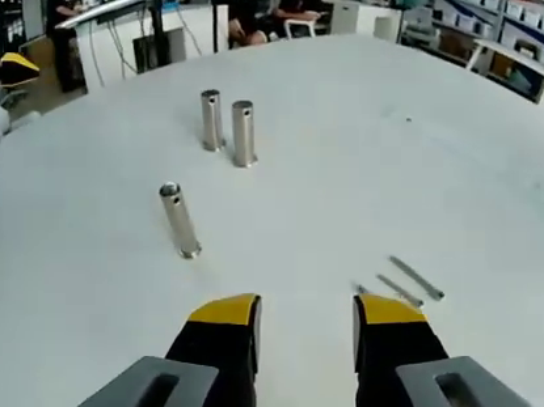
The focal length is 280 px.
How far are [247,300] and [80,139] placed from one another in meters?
0.363

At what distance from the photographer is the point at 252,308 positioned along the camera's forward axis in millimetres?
98

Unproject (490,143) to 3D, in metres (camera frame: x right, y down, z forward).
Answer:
(0.342, -0.085, 0.329)

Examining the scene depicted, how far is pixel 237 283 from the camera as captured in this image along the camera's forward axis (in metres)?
0.186

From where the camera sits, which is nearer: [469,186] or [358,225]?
[358,225]

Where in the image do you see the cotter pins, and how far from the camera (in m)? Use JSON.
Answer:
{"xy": [400, 289], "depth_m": 0.179}

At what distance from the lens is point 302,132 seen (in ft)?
1.068

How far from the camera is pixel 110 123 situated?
0.349 meters

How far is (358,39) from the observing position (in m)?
0.781

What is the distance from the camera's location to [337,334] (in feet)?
0.522

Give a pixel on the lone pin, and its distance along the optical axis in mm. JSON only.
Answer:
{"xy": [176, 219], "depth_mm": 167}

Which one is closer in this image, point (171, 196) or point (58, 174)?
point (171, 196)

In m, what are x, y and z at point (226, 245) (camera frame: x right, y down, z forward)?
(-0.035, 0.032, 0.210)

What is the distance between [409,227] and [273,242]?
118 millimetres

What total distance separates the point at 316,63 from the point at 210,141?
1.246ft

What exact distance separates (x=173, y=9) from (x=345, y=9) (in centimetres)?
215.1

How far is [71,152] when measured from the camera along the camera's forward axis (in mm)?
297

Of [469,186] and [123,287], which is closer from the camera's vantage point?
[123,287]

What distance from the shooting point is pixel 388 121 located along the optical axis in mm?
355
